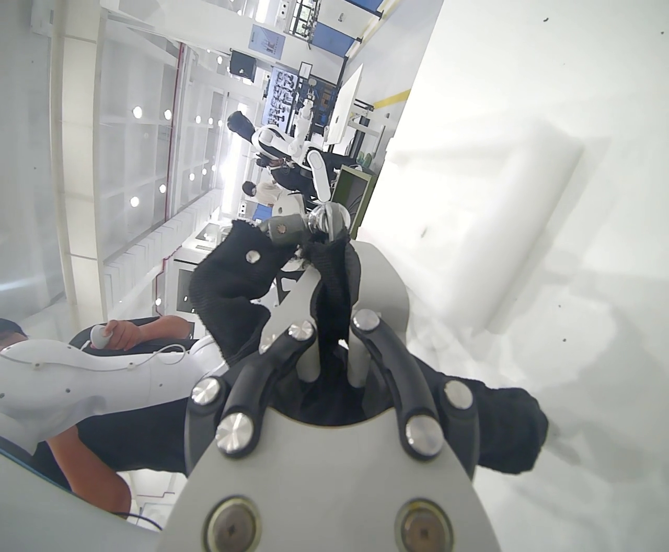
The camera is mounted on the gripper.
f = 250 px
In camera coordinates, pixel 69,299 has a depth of 387 centimetres.
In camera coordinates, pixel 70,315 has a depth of 399 centimetres.
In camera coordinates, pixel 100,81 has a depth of 325 centimetres.
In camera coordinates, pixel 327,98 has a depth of 429 centimetres.
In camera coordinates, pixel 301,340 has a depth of 9 centimetres.
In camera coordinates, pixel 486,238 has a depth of 18 centimetres.
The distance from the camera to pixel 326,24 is 405 centimetres.
